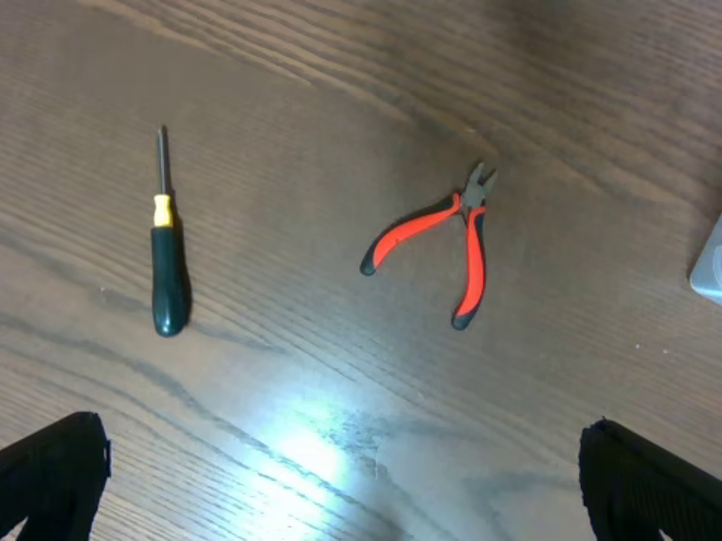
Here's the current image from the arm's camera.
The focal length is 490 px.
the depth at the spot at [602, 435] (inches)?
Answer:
around 3.6 in
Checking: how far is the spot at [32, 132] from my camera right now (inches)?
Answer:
around 14.2 in
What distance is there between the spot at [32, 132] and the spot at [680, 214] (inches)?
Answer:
around 18.4 in
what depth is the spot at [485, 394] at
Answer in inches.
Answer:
around 13.0 in
